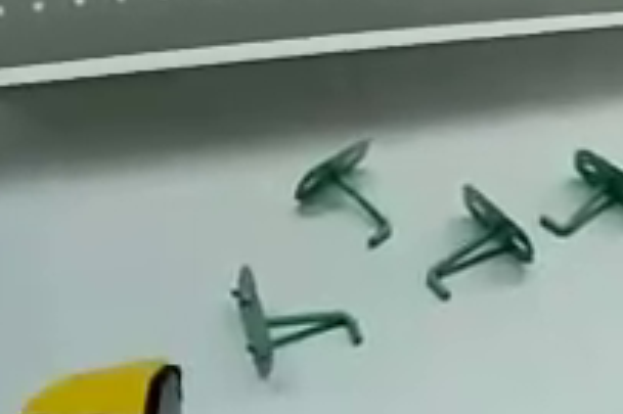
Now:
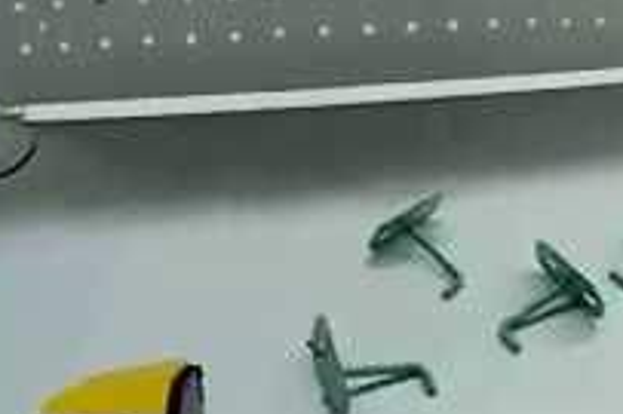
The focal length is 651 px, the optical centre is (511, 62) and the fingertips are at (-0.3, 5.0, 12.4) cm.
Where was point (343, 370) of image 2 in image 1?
[268, 319]
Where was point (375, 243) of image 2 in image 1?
[301, 193]
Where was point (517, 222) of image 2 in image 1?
[445, 168]
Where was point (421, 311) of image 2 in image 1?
[348, 258]
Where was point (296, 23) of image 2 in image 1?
out of view
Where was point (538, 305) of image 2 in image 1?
[466, 250]
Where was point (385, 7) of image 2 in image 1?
out of view
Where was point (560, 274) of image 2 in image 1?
[488, 219]
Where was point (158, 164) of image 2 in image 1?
[89, 124]
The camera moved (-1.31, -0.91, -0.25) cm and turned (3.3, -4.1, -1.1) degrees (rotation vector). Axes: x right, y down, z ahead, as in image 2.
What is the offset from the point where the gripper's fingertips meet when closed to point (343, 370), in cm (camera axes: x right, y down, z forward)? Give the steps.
Same point in image 1: (268, 319)
Lens distortion: too large to triangulate
Depth by eye ≈ 22.8 cm
Right of the camera ≈ -6.6 cm
Down from the camera ≈ 12.0 cm
From the fingertips = (right, down, depth) - fingertips = (-6.6, 12.0, 22.8) - (-0.3, 5.0, 12.4) = (-6.3, 7.0, 10.4) cm
Between the fingers? no
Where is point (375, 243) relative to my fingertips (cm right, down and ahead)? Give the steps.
Same point in image 1: (301, 193)
Lens distortion: too large to triangulate
Depth by eye ≈ 28.1 cm
Right of the camera ≈ -6.1 cm
Down from the camera ≈ 8.2 cm
From the fingertips = (right, down, depth) - fingertips = (-6.1, 8.2, 28.1) - (-0.3, 5.0, 12.4) = (-5.8, 3.2, 15.7) cm
Between the fingers? no
